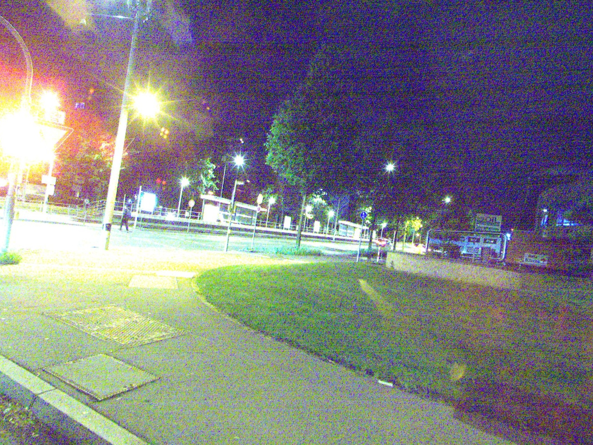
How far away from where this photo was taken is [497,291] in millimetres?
6599

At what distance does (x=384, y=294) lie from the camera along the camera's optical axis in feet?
20.9

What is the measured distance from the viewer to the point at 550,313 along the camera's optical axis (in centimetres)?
584

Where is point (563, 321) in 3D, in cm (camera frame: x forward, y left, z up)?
(555, -402, -144)

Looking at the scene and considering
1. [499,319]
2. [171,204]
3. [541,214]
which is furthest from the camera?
[171,204]

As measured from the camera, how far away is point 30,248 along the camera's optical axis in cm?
1214

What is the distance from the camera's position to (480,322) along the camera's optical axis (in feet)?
17.7

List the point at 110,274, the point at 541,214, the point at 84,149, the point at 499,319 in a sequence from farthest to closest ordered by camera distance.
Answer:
the point at 541,214 → the point at 84,149 → the point at 110,274 → the point at 499,319

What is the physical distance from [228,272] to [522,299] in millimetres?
6618

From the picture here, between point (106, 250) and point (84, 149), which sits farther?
point (84, 149)

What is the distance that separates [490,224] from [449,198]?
797 cm

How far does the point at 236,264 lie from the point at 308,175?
12.0 meters

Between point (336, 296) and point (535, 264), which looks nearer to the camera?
point (336, 296)

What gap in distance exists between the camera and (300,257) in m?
21.3

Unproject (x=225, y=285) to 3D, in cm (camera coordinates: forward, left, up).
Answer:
(762, 150, -127)

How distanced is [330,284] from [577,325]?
3.87m

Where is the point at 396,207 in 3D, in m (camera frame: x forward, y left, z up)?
(37.63, -10.14, 1.49)

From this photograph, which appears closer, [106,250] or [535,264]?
[106,250]

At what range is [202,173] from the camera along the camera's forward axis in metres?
58.0

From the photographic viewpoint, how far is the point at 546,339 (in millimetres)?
4909

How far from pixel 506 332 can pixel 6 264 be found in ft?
32.8

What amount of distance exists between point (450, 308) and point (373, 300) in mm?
1199

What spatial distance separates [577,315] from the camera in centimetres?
589
